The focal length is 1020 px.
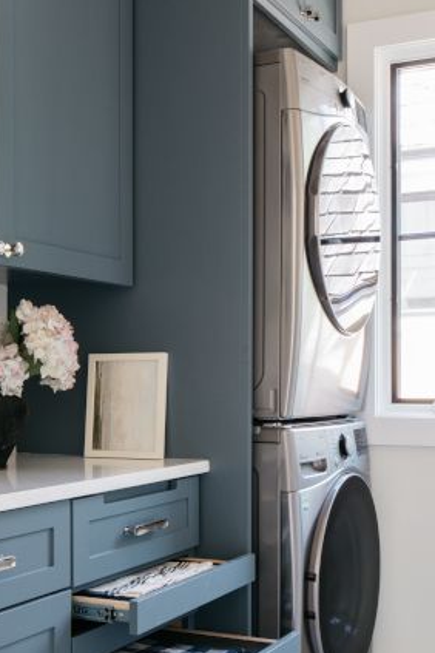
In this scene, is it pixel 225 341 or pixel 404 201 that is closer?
pixel 225 341

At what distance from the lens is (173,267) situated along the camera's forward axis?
2651 millimetres

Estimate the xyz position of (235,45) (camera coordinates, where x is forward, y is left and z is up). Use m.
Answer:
(2.61, -0.04, 0.70)

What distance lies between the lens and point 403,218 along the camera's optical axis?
3257mm

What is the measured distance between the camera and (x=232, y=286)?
8.43 feet

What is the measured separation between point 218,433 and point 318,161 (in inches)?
29.4

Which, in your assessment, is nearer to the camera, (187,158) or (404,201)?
(187,158)

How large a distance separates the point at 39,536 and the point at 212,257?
3.20 feet

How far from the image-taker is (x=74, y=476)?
2.15 meters

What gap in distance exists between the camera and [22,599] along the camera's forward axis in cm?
182

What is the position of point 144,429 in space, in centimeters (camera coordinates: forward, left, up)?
(261, 19, -27)

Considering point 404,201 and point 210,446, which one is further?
point 404,201

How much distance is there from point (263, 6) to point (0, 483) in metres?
1.44

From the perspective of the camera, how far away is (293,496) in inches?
100

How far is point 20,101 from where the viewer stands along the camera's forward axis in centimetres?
225

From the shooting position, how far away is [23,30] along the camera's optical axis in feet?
7.42

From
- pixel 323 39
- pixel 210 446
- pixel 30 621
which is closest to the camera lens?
pixel 30 621

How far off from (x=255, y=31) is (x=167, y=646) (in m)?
1.67

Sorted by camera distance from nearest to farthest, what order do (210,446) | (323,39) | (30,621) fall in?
(30,621) < (210,446) < (323,39)

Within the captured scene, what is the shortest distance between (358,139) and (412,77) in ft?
1.58

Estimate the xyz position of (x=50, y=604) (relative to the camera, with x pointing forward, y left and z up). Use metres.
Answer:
(1.89, 0.32, -0.53)

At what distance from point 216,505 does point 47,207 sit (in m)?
0.85

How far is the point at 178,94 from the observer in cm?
268
